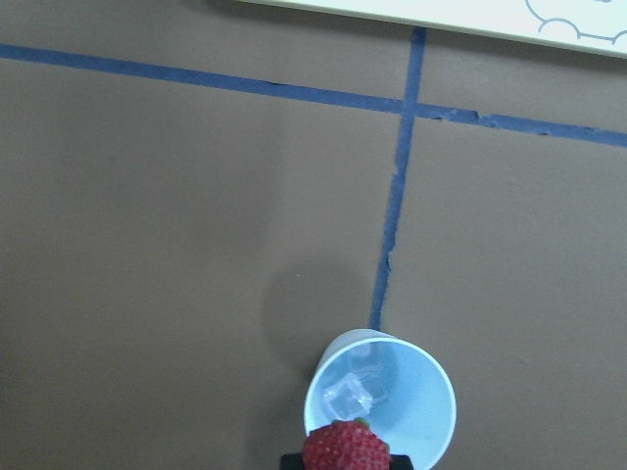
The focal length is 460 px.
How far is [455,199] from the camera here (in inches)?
12.60

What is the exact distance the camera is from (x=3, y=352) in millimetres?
312

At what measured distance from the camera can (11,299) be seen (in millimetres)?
312

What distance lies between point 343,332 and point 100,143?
213 millimetres

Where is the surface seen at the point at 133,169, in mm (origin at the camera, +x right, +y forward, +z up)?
(-125, 316, 47)

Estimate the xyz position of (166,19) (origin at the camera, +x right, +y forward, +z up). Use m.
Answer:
(-0.103, 0.318, 0.153)

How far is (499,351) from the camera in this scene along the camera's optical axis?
319mm

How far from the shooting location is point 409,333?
31.8 cm

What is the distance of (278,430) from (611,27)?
1.212 feet

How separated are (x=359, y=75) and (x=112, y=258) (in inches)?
8.42

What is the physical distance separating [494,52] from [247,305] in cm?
24.9

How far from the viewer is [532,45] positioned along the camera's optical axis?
32.3 centimetres

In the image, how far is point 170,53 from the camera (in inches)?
12.50

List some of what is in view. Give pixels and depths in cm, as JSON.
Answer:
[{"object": "strawberry", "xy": [345, 448], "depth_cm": 14.3}, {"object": "cup", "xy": [416, 406], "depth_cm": 27.0}]

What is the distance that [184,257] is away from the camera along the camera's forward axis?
316 mm

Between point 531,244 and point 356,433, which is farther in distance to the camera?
point 531,244

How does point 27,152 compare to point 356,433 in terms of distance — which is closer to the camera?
point 356,433
